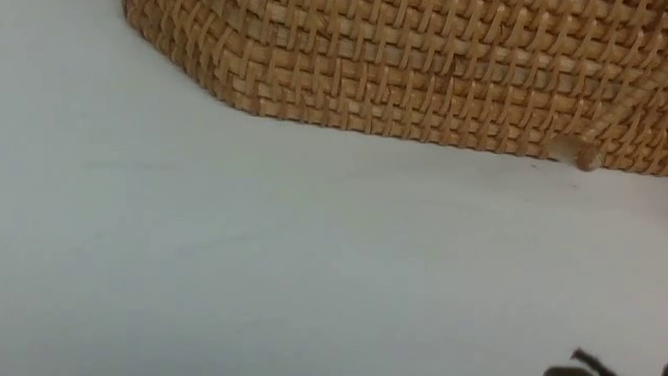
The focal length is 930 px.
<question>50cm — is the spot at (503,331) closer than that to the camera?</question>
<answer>Yes.</answer>
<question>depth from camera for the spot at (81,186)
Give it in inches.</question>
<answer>10.4in.</answer>
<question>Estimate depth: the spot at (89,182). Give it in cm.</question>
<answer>26.6cm.</answer>
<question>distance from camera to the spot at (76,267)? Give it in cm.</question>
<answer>24.4cm.</answer>
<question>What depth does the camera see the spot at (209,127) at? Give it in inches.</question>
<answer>11.6in.</answer>
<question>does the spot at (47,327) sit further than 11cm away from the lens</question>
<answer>Yes.</answer>
